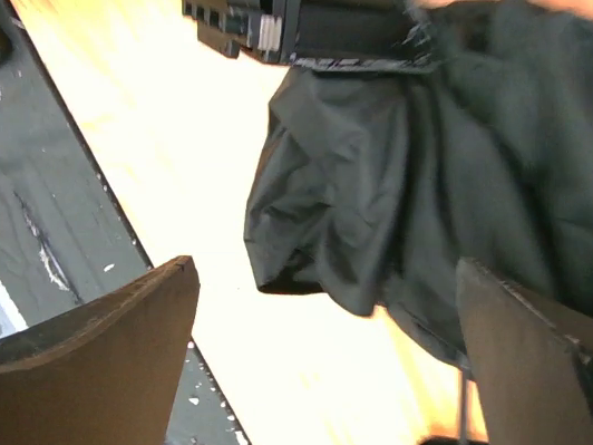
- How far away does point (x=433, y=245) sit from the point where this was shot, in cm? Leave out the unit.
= 20.4
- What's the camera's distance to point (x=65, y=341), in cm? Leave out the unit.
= 8.3
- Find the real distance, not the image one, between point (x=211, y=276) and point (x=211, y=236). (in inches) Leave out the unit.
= 1.0
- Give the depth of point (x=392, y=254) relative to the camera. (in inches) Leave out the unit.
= 8.3
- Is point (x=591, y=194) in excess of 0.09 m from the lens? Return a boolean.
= true
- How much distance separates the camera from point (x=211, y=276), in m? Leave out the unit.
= 0.301
